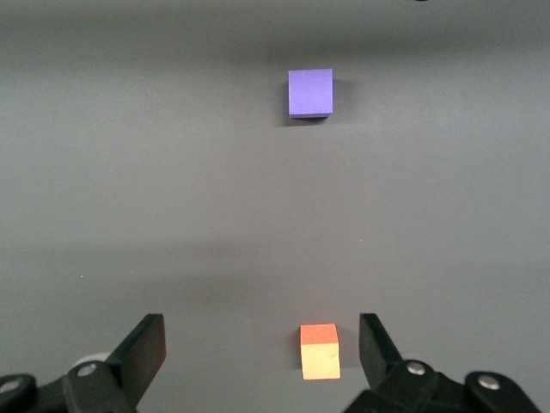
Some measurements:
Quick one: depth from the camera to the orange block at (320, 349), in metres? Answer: 0.537 metres.
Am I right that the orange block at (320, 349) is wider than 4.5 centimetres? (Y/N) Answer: Y.
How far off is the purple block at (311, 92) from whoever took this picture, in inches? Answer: 18.8 inches.
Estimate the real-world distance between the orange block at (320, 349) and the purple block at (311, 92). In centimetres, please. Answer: 40.0 centimetres.
